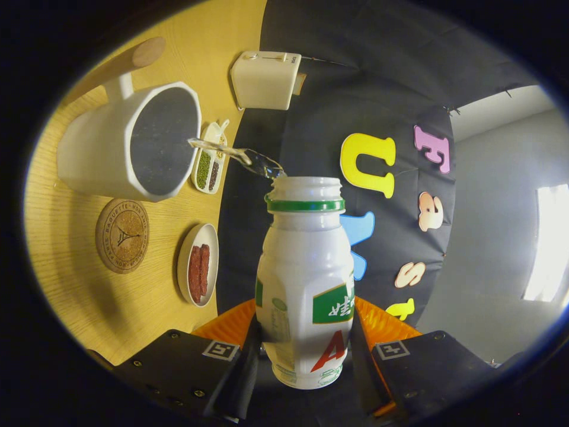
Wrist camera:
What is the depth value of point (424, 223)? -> About 79.1 centimeters
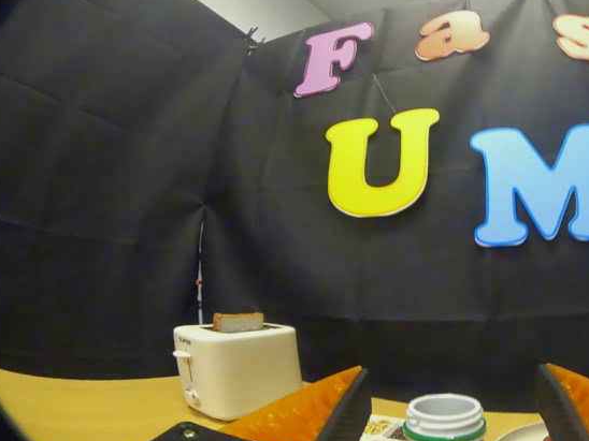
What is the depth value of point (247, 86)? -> About 130.4 centimeters
